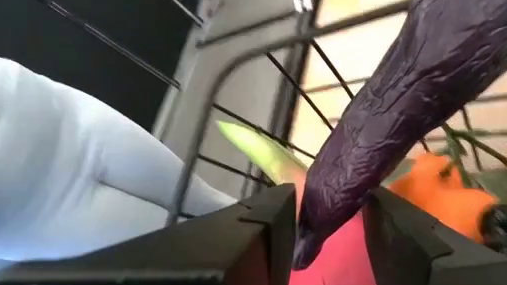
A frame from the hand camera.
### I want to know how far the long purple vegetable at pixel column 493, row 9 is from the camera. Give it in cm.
~7.0 cm

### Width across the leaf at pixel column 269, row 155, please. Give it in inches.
~0.6 in

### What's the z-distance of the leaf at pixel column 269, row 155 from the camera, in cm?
~16.0 cm

